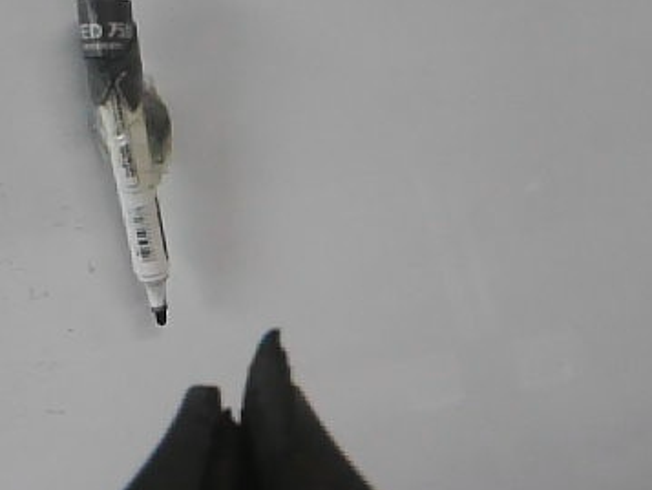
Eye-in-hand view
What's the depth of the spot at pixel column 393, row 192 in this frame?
38 centimetres
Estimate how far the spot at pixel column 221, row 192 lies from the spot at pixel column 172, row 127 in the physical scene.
3 centimetres
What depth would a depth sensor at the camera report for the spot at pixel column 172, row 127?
35 centimetres
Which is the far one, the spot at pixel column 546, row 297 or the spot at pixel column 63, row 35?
the spot at pixel column 546, row 297
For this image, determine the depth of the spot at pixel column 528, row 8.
36 centimetres
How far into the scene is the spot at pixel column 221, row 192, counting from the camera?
37 centimetres
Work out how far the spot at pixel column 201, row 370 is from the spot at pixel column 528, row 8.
20 centimetres
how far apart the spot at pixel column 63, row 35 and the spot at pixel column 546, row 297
24 centimetres
